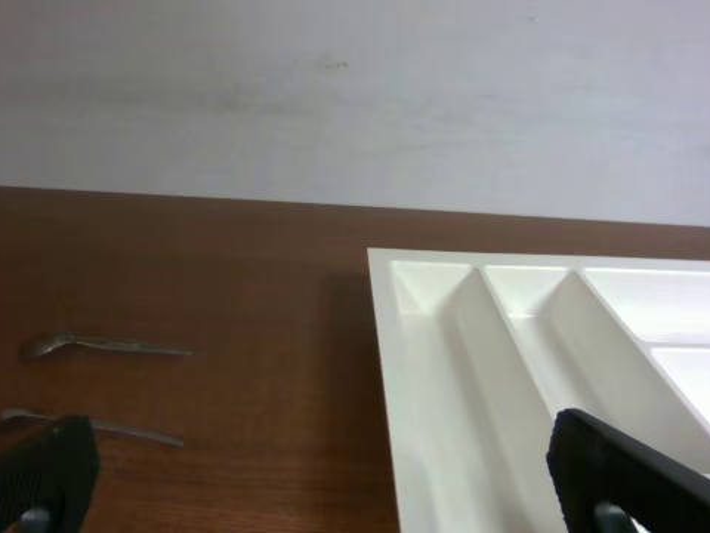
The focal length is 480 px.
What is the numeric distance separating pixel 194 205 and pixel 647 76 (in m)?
0.551

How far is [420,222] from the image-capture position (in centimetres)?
59.5

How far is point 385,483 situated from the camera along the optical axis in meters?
0.276

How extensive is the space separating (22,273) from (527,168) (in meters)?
0.571

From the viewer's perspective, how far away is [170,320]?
394mm

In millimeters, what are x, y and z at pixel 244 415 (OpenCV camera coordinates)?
(-73, 98, 312)

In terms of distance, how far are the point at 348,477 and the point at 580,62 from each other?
510 mm

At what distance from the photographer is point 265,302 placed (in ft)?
1.392

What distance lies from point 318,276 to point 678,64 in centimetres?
46.2

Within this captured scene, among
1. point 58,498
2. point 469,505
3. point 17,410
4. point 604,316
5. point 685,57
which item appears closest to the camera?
point 58,498

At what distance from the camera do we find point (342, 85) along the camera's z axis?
0.560 meters

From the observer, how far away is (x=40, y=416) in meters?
0.297

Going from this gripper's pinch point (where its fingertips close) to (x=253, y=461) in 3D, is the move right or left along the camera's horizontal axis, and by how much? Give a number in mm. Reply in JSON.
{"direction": "left", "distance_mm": 54}

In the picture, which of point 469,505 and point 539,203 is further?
point 539,203

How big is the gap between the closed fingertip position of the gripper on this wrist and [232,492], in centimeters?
20.1

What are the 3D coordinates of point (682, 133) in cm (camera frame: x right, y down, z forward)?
(38.5, -15.6, 58.3)

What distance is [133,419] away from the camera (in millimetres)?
301

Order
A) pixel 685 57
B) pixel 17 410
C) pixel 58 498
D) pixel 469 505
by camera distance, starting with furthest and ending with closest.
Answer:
pixel 685 57 > pixel 17 410 > pixel 469 505 > pixel 58 498

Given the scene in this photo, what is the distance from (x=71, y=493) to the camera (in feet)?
0.273

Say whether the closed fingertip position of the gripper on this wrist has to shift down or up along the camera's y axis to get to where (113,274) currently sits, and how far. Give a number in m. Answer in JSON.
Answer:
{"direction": "up", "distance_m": 0.026}

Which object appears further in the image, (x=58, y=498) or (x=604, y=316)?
(x=604, y=316)

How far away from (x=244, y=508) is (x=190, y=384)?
0.352 feet

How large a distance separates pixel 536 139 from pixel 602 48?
11.4 centimetres

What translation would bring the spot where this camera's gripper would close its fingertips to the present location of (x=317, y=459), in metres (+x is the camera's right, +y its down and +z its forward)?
(-0.016, 0.082, 0.192)

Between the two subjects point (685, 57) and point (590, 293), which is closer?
point (590, 293)

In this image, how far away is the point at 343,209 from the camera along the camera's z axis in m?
0.614

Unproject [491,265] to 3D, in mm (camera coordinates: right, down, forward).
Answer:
(109, -1, 394)
